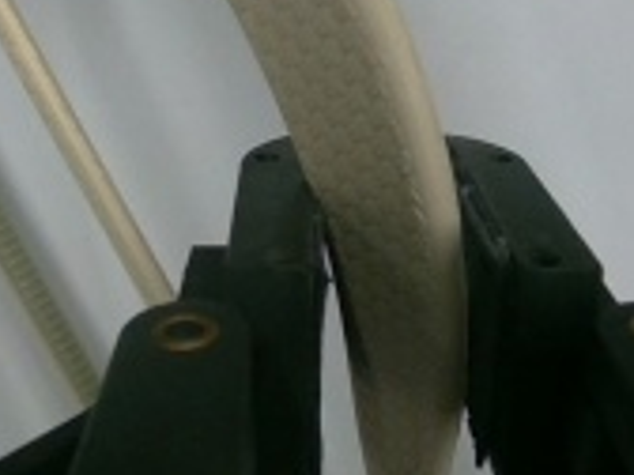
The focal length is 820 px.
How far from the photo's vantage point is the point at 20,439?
175mm

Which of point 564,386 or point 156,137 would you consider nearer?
point 564,386

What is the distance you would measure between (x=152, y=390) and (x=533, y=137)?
16.5 cm

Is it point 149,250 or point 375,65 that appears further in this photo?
point 149,250

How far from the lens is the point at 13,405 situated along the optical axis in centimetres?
17.5

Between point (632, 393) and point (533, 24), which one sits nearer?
point (632, 393)

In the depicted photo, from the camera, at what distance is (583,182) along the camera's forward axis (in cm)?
21.2

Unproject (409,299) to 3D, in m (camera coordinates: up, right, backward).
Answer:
(-0.006, 0.010, -0.087)

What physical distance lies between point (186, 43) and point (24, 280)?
0.214ft

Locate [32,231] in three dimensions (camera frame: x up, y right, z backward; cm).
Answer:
(0.1, -6.2, -17.9)

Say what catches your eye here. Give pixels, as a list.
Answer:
- hanger (337, 9)

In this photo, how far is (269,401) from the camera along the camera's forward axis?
3.02 inches

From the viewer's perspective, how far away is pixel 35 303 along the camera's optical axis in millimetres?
177

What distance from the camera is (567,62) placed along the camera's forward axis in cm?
21.5

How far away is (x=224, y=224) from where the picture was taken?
0.620 feet

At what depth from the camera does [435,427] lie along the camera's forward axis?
9.3 cm

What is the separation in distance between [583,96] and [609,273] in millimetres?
47

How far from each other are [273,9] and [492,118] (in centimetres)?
14.2
